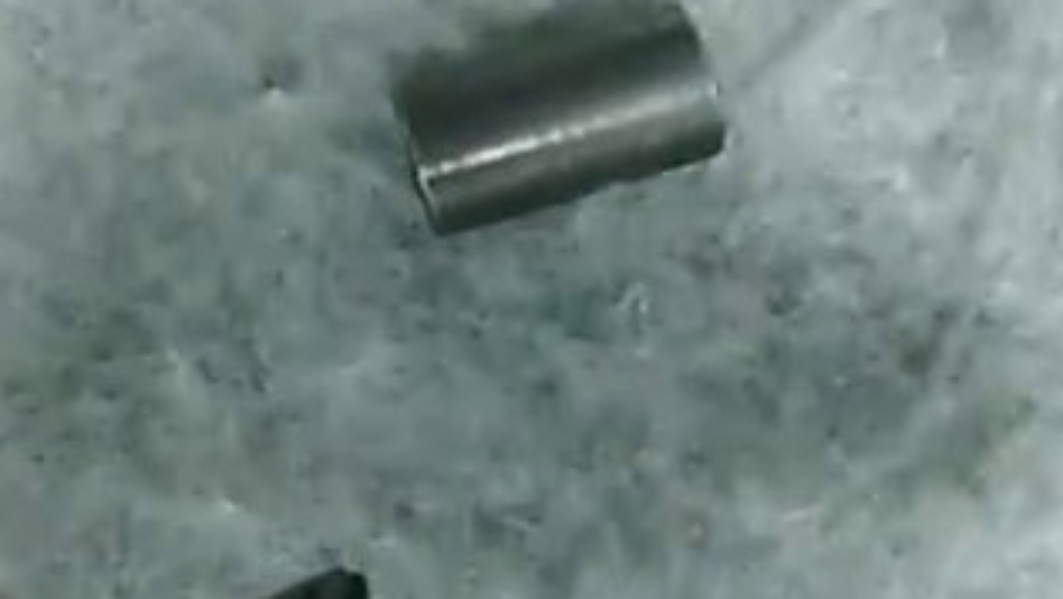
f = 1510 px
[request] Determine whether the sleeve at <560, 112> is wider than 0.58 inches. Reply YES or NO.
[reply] YES
